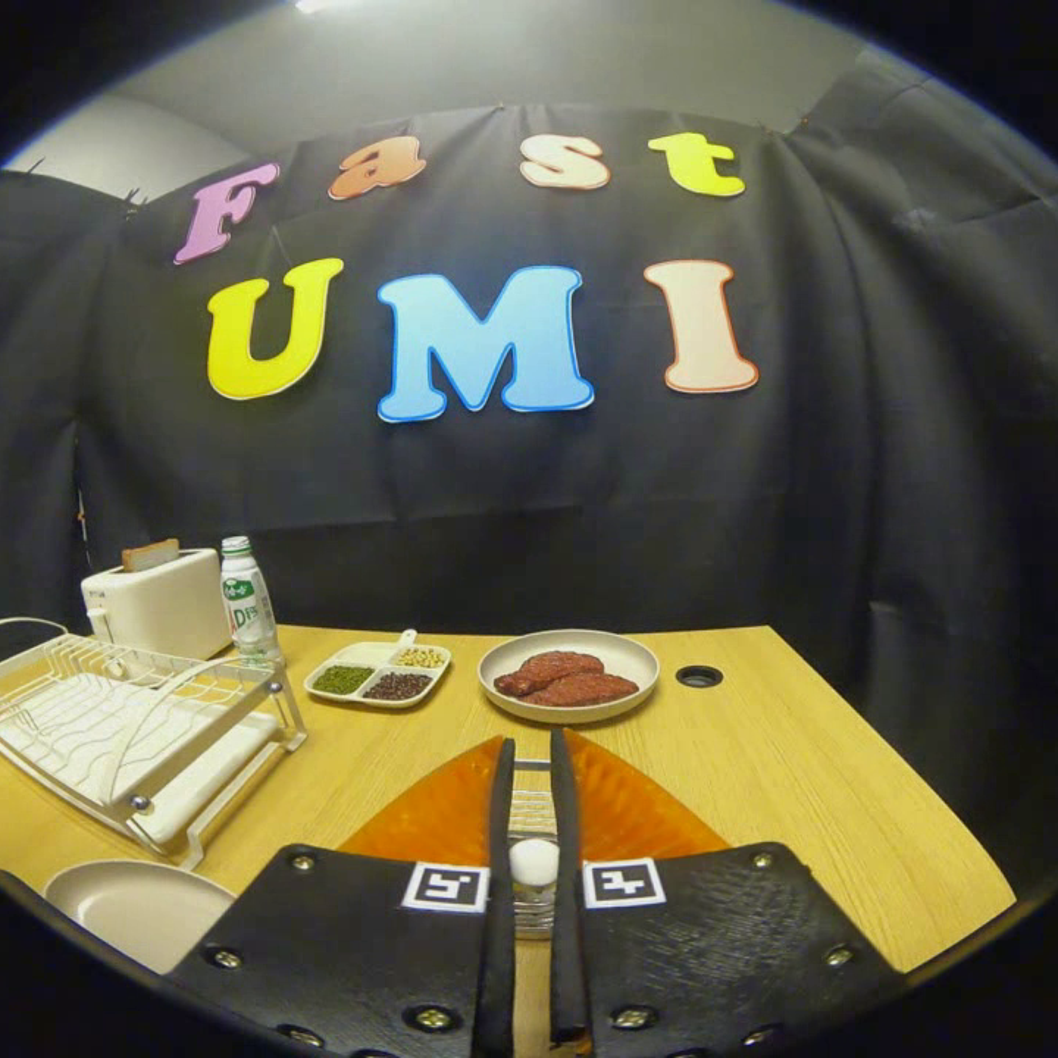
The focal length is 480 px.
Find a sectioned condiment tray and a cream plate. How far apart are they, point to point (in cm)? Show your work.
Sectioned condiment tray: at (366, 656), depth ≈ 58.9 cm
Cream plate: at (626, 659), depth ≈ 56.4 cm
Offset across the image ≈ 33.2 cm
Depth offset = 58.9 - 56.4 = 2.5 cm
Total distance = sqrt(offset across the image^2 + depth offset^2) = sqrt(33.2^2 + 2.5^2) = 33.3 cm
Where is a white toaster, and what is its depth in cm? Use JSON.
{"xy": [156, 607], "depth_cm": 45.6}
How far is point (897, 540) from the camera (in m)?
0.671
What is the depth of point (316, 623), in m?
0.802
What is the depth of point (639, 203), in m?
0.686
